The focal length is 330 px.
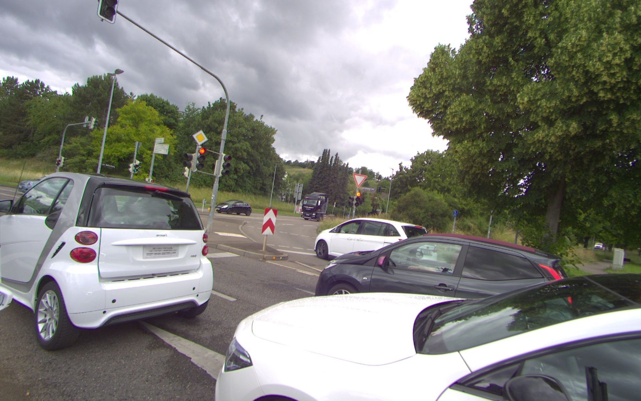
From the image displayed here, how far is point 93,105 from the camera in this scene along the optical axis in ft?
157

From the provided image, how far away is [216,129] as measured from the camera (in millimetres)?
57640

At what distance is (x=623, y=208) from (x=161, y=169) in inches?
2117

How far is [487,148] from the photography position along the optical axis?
32.8ft

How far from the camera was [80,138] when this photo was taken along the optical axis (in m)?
44.9

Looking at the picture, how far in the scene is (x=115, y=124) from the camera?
4907 centimetres

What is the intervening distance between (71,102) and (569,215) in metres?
58.6

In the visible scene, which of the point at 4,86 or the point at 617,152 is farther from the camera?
the point at 4,86

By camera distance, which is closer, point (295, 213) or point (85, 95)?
point (85, 95)

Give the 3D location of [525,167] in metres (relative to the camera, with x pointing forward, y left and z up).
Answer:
(10.14, -6.27, 1.25)

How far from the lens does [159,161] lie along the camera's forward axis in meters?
50.8

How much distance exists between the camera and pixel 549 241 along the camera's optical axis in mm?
10567

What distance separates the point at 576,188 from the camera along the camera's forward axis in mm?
8762

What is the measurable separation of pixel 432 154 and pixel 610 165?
127 feet

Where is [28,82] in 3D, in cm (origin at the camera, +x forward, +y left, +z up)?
(5581, 4965, 2074)

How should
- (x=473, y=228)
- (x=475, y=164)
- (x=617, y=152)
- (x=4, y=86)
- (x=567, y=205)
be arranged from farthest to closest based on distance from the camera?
(x=4, y=86), (x=473, y=228), (x=567, y=205), (x=475, y=164), (x=617, y=152)

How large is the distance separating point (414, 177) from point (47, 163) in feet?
185

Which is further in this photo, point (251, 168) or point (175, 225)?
point (251, 168)

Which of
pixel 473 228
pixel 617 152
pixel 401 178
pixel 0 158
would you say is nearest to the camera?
pixel 617 152

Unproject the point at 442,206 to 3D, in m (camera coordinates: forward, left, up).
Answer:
(27.14, -9.96, 0.23)

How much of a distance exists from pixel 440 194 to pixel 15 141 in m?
66.8

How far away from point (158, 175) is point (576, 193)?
52.4 metres

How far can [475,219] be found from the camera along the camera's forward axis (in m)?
29.4
